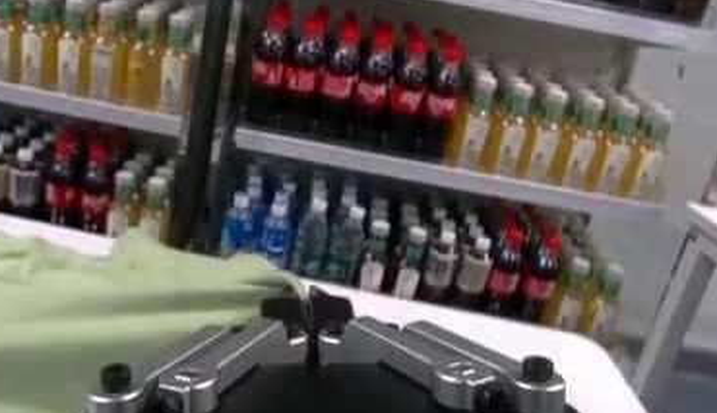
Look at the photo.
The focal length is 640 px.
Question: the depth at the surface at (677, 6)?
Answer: 129 centimeters

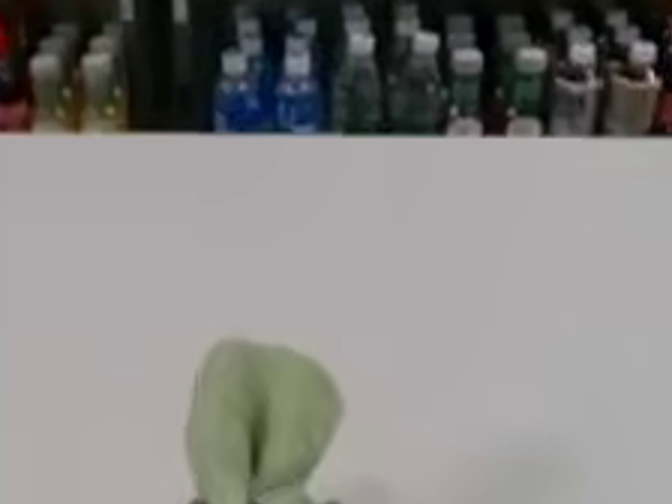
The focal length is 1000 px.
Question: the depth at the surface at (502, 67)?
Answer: 134 centimeters

